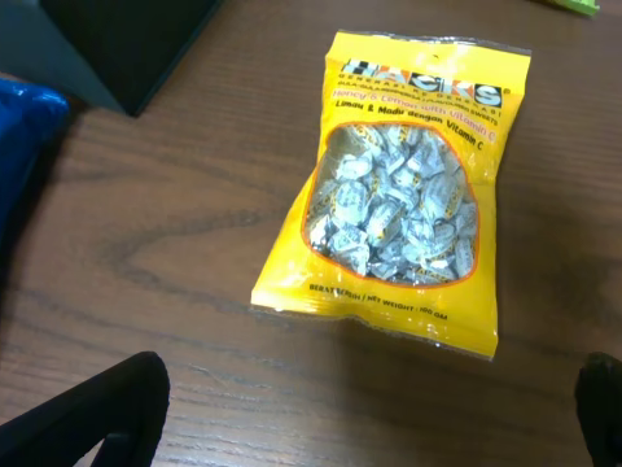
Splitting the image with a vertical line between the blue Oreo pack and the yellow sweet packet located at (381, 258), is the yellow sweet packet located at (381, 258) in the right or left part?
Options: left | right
right

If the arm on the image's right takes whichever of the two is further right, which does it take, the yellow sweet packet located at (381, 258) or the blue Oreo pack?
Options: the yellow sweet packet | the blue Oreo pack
the yellow sweet packet

